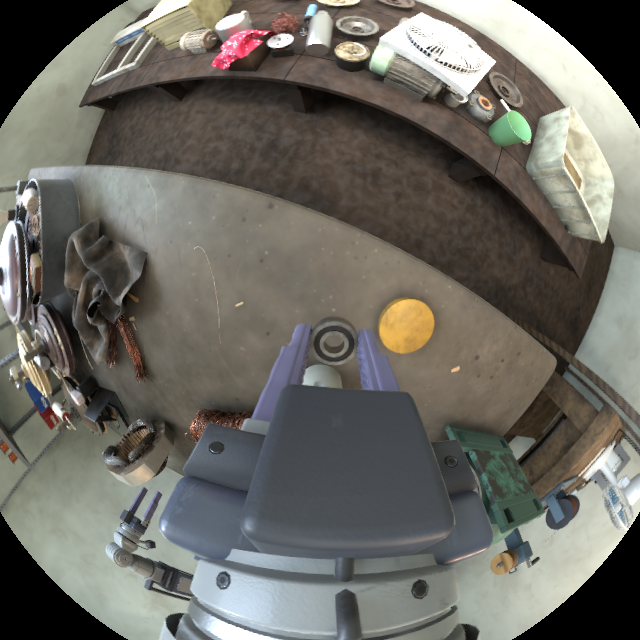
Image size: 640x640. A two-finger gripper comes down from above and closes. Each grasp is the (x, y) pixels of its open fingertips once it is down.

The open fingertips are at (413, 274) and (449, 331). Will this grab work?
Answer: No

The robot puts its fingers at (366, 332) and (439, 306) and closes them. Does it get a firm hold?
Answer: Yes

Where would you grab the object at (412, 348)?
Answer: [[374, 347], [434, 300]]

